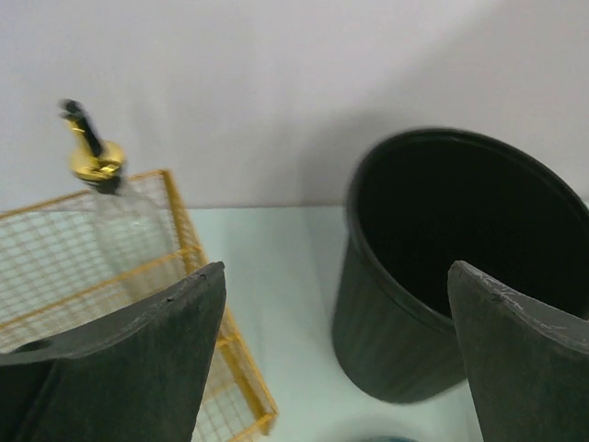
**Question:** The bottle near (132,238) is on the left or the right of the end effector?
**Answer:** left

**Question:** How far forward is the bottle near (132,238), measured from the fingertips along where the gripper points in inches? Leave out the unit.
**Answer:** 4.6

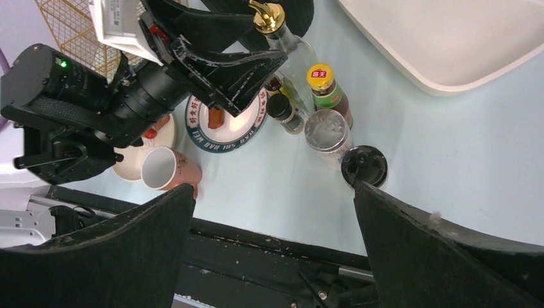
**Question:** The mug is on the left or the right of the end effector?
**Answer:** left

**Question:** How far forward is the mug, measured from the fingertips along where the gripper points in inches? Leave out the unit.
**Answer:** 9.3

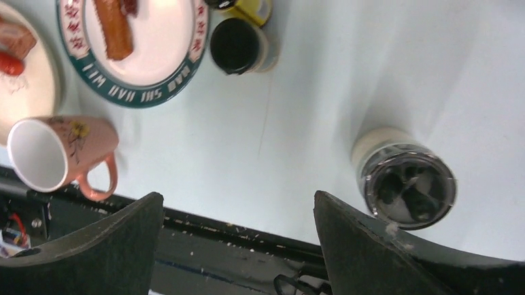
**Question:** The pink mug is on the left or the right of the end effector?
**Answer:** left

**Question:** How far forward is the small jar near (243,50), measured from the fingertips along where the gripper points in inches? Leave out the unit.
**Answer:** 5.0

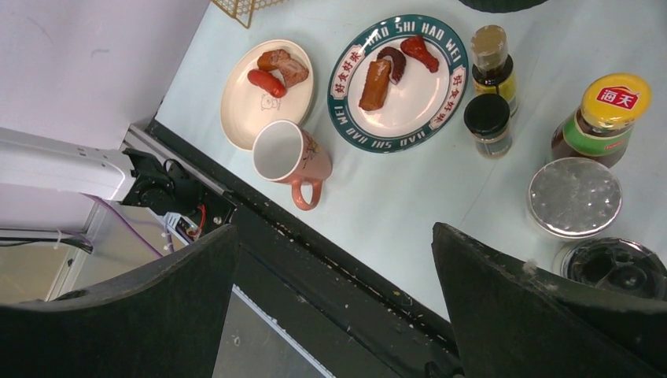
**Question:** The mug is on the left or the right of the end effector?
**Answer:** left

**Question:** How far forward is the yellow cap near (617,96), measured from the fingertips along where the gripper points in inches? Leave out the unit.
**Answer:** 3.6

